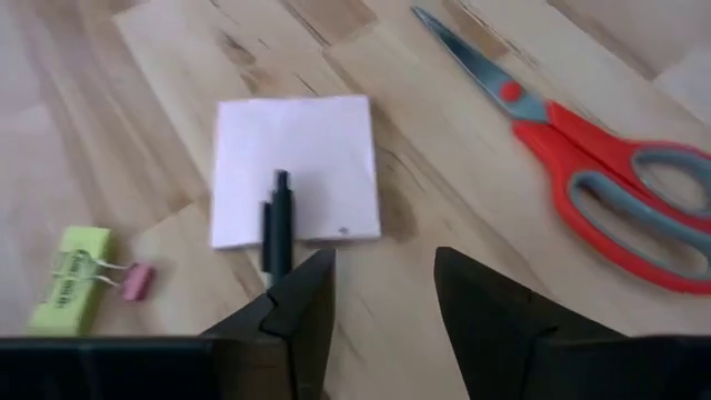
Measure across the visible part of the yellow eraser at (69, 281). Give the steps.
True size ≈ 2.1 cm
Endpoints: (52, 275), (100, 292)
Size in pixels = √((100 − 52)² + (292 − 275)²) = 51 px
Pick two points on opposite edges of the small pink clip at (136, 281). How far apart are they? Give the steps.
True size ≈ 1.6 cm
Endpoints: (130, 300), (143, 263)
Size in pixels = √((143 − 130)² + (300 − 263)²) = 39 px
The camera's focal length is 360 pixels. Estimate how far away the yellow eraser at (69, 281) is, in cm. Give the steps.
Depth = focal length × true size ÷ size in pixels = 360 × 2.1 ÷ 51 = 14.8 cm
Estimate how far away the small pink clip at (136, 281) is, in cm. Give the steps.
Depth = focal length × true size ÷ size in pixels = 360 × 1.6 ÷ 39 = 14.8 cm
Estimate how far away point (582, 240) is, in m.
0.160
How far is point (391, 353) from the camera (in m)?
0.145
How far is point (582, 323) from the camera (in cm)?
6.2
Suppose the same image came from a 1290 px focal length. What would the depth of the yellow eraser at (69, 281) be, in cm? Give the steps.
Depth = focal length × true size ÷ size in pixels = 1290 × 2.1 ÷ 51 = 53.1 cm
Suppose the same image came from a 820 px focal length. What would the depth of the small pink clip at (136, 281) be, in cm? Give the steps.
Depth = focal length × true size ÷ size in pixels = 820 × 1.6 ÷ 39 = 33.6 cm
